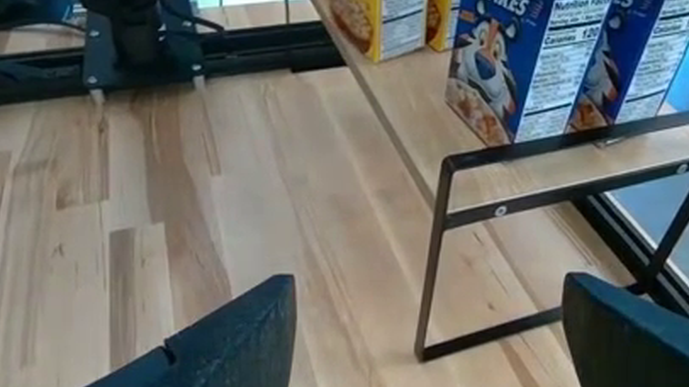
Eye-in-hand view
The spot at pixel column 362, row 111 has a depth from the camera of 615 millimetres.
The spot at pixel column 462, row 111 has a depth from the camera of 347 millimetres.
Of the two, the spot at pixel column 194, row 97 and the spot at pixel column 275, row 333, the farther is the spot at pixel column 194, row 97.
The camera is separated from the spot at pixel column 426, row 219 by 493 millimetres.
